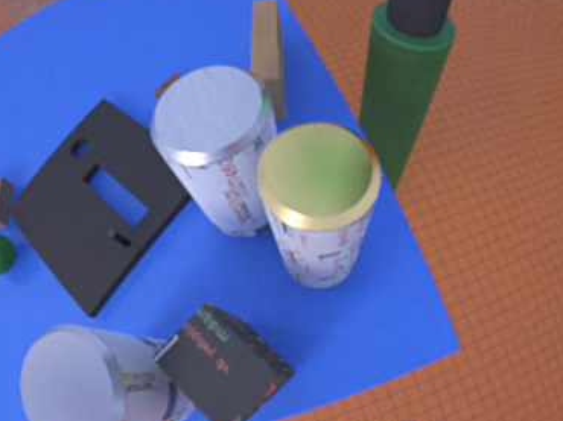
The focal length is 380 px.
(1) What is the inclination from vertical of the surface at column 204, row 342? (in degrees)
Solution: 90
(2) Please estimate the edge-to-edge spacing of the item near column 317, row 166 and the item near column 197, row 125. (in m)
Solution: 0.013
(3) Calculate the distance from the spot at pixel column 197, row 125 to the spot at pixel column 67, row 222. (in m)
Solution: 0.194
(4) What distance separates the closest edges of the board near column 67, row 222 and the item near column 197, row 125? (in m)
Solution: 0.006
